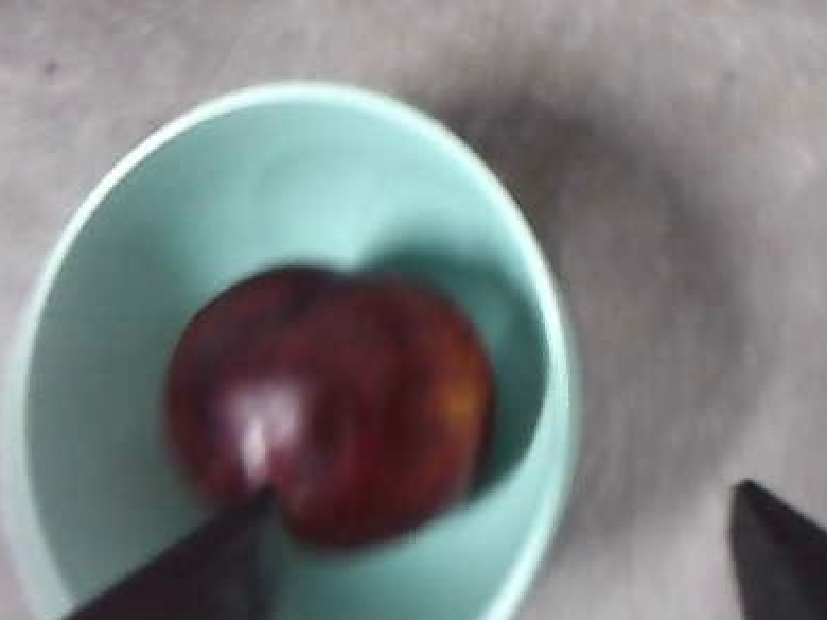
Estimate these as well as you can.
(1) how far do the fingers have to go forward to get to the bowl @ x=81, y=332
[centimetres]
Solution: 8.0 cm
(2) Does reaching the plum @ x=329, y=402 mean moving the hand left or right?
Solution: left
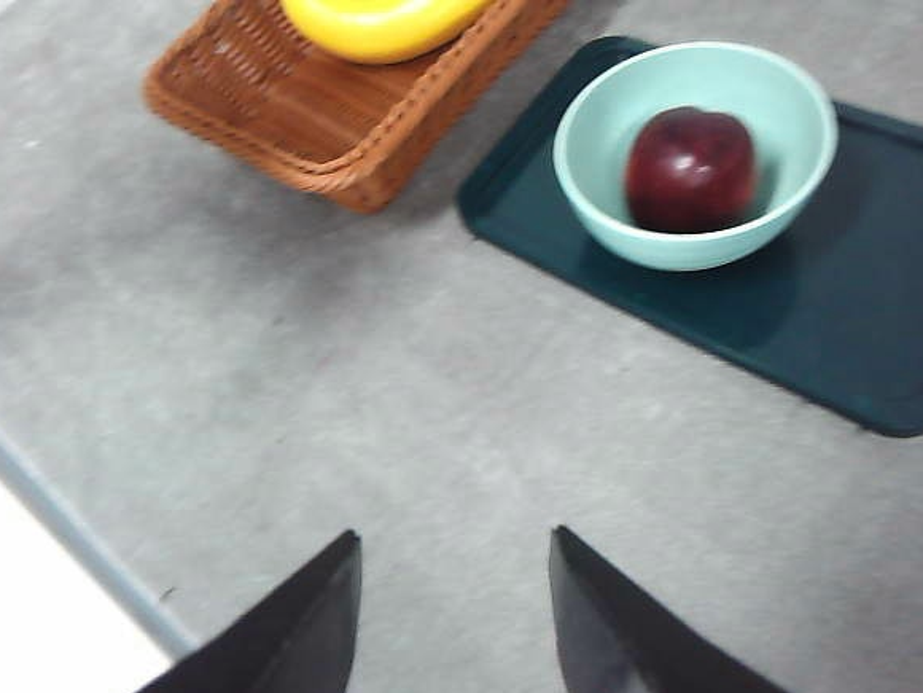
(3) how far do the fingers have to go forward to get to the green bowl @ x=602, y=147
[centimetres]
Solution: 28.4 cm
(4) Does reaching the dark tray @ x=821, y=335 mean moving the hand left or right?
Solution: right
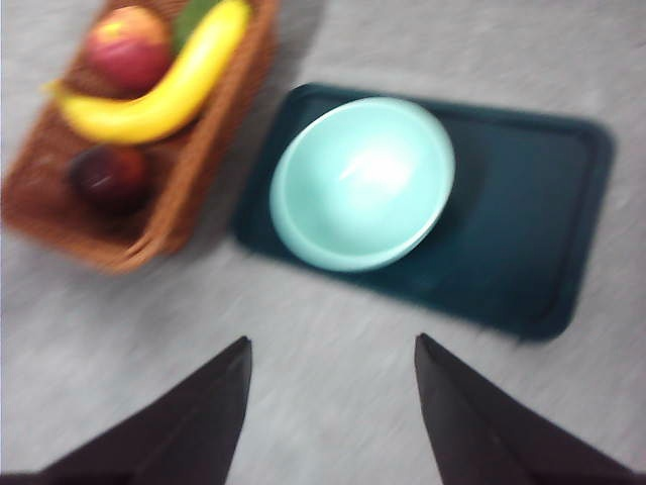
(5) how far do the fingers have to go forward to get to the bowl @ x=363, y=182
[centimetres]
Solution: 24.7 cm
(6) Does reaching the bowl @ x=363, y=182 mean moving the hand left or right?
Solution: right
